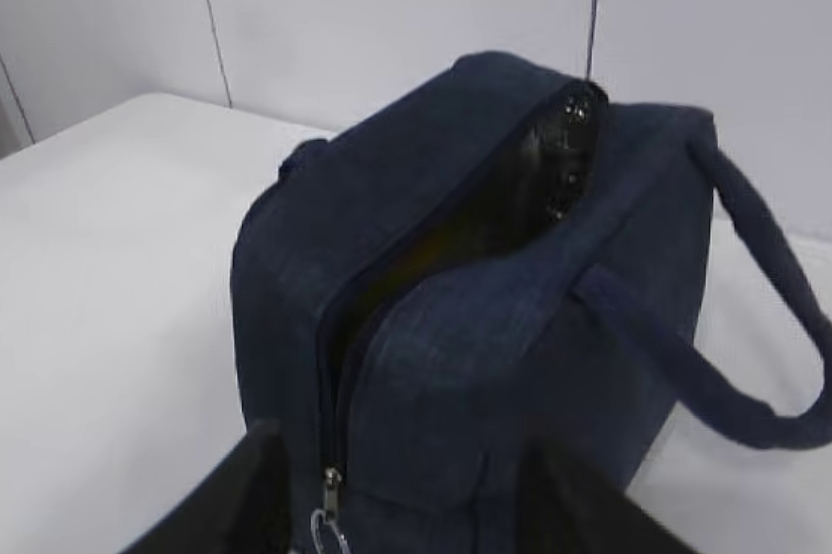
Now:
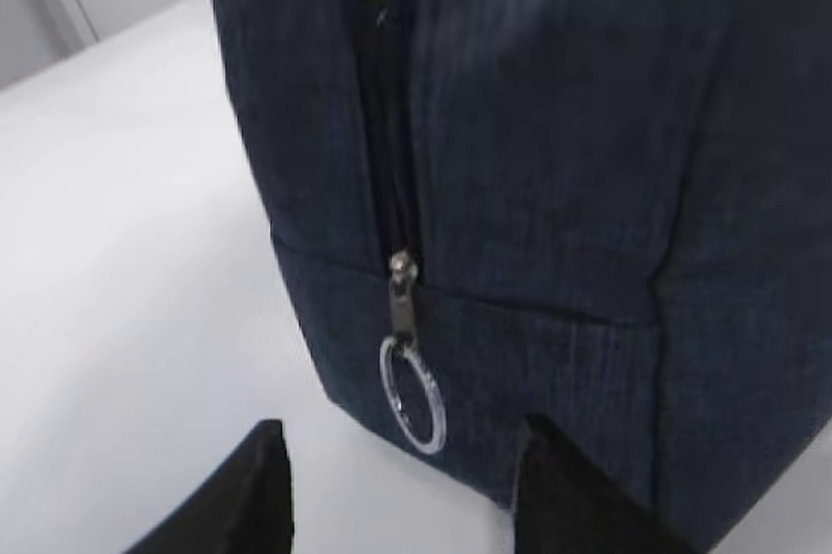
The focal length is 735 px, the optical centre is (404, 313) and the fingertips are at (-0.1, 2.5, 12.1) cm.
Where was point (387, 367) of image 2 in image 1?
[315, 526]
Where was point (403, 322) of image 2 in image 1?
[330, 505]
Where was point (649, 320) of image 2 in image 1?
[468, 519]
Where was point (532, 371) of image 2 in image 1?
[405, 541]
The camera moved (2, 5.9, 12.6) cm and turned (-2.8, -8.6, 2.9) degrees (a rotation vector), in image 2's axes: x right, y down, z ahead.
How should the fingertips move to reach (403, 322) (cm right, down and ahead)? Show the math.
Match in image 1: (330, 505)
Lens distortion: small
Without the rotation = (330, 505) rotated by (2.8, 8.6, -2.9) degrees = (450, 467)
Disparity in y = 467 - 322 = 145 px
Pixels from centre = 467 - 313 = 154 px
Depth = (focal length * move down - pixels from centre * move ahead) / disparity = (735 * 5.9 - 154 * 12.6) / 145 = (4336.5 - 1940.4) / 145 = 2396.1 / 145 = 16.5 cm
Right of the camera = (x - centre x) * depth / focal length = (403 - 404) * 16.5 / 735 = 0.0 cm
Down from the camera = (y - centre y) * depth / focal length = (322 - 313) * 16.5 / 735 = 0.2 cm
Offset = (right, down, depth) - fingertips = (0.0, 0.2, 16.5) - (-0.1, 2.5, 12.1) = (0.1, -2.3, 4.4) cm
Would closing now pinch that exact spot? no
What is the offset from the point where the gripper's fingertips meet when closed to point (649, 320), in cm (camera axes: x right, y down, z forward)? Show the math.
Match in image 1: (468, 519)
Lens distortion: small
Without the rotation = (468, 519) rotated by (2.8, 8.6, -2.9) degrees = (590, 479)
Disparity in y = 479 - 320 = 159 px
Pixels from centre = 479 - 313 = 166 px
Depth = (focal length * move down - pixels from centre * move ahead) / disparity = (735 * 5.9 - 166 * 12.6) / 159 = (4336.5 - 2091.6) / 159 = 2244.9 / 159 = 14.1 cm
Right of the camera = (x - centre x) * depth / focal length = (649 - 404) * 14.1 / 735 = 4.7 cm
Down from the camera = (y - centre y) * depth / focal length = (320 - 313) * 14.1 / 735 = 0.1 cm
Offset = (right, down, depth) - fingertips = (4.7, 0.1, 14.1) - (-0.1, 2.5, 12.1) = (4.8, -2.4, 2.0) cm
Would closing now pinch that exact spot? no
